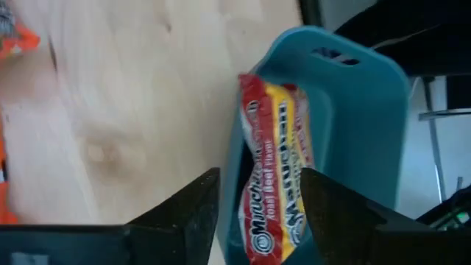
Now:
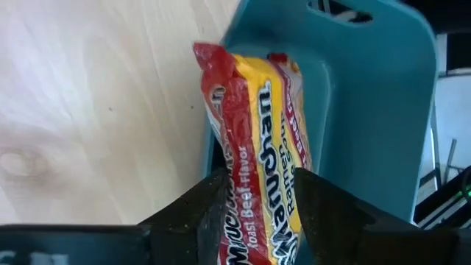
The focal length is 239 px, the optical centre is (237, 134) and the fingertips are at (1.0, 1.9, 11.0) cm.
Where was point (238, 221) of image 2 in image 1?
[261, 196]
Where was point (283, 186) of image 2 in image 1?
[293, 176]
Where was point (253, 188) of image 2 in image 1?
[274, 171]
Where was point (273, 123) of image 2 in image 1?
[287, 129]
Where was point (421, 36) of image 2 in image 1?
[393, 76]
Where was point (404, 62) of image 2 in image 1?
[385, 95]
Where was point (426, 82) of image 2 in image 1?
[399, 110]
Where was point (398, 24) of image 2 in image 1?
[378, 67]
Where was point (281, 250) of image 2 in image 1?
[291, 221]
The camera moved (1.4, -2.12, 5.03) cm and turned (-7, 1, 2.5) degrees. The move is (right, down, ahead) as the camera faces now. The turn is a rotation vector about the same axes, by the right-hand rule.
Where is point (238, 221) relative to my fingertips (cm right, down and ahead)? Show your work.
In image 1: (261, 196)
Lens distortion: small
Without the rotation = (261, 196) rotated by (7, -1, -2.5) degrees = (258, 165)
Disparity in y = 165 - 221 = -56 px
Pixels from centre = 165 - 134 = 31 px
Depth = (focal length × move down - pixels from centre × move ahead) / disparity = (239 × (-2.12) - 31 × 5.03) / (-56) = (-506.68 - 155.93) / (-56) = -662.61 / (-56) = 11.8 cm
Right of the camera = (x - centre x) × depth / focal length = (238 - 237) × 11.8 / 239 = 0.0 cm
Down from the camera = (y - centre y) × depth / focal length = (221 - 134) × 11.8 / 239 = 4.3 cm
From the fingertips = (right, down, depth) - fingertips = (0.0, 4.3, 11.8) - (1.0, 1.9, 11.0) = (-1.0, 2.4, 0.8) cm
Would the fingertips close on that exact spot? no
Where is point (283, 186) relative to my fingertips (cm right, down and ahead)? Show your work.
In image 1: (293, 176)
Lens distortion: small
Without the rotation = (293, 176) rotated by (7, -1, -2.5) degrees = (289, 144)
Disparity in y = 144 - 186 = -42 px
Pixels from centre = 144 - 134 = 10 px
Depth = (focal length × move down - pixels from centre × move ahead) / disparity = (239 × (-2.12) - 10 × 5.03) / (-42) = (-506.68 - 50.3) / (-42) = -556.98 / (-42) = 13.3 cm
Right of the camera = (x - centre x) × depth / focal length = (283 - 237) × 13.3 / 239 = 2.6 cm
Down from the camera = (y - centre y) × depth / focal length = (186 - 134) × 13.3 / 239 = 2.9 cm
From the fingertips = (right, down, depth) - fingertips = (2.6, 2.9, 13.3) - (1.0, 1.9, 11.0) = (1.6, 1.0, 2.3) cm
Would the fingertips close on that exact spot? no
